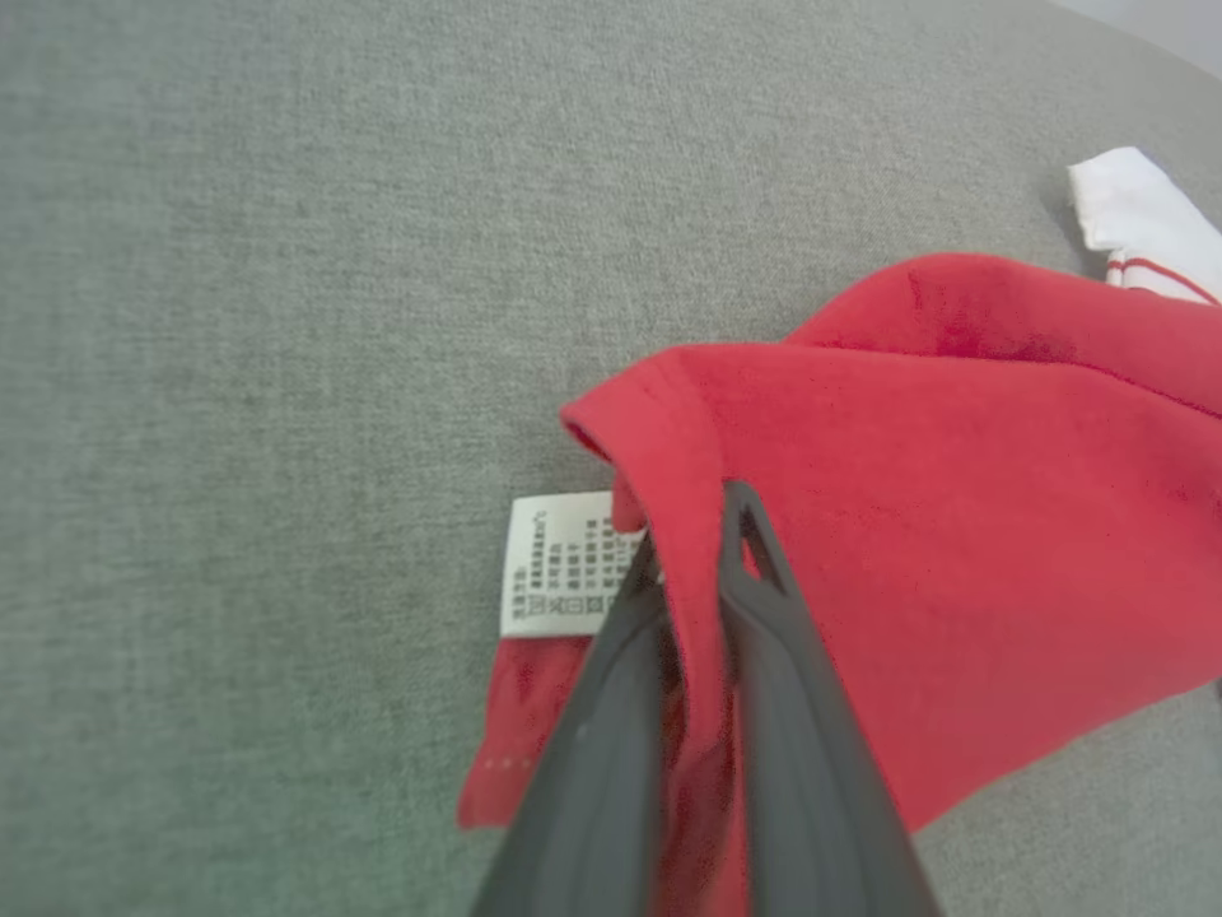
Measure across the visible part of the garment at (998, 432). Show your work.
Actual size: about 12.5 cm
Edge pixels: (931, 256), (1109, 720)
Apparent size = sqrt((1109 - 931)^2 + (720 - 256)^2) = 497 px
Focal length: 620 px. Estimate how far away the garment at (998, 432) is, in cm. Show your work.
Depth = focal length * actual size / apparent size = 620 * 12.5 / 497 = 15.6 cm
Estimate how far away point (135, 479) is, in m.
0.096
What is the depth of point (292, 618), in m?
0.099
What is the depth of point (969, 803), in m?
0.146
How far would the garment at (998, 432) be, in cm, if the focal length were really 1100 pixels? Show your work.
Depth = focal length * actual size / apparent size = 1100 * 12.5 / 497 = 27.7 cm
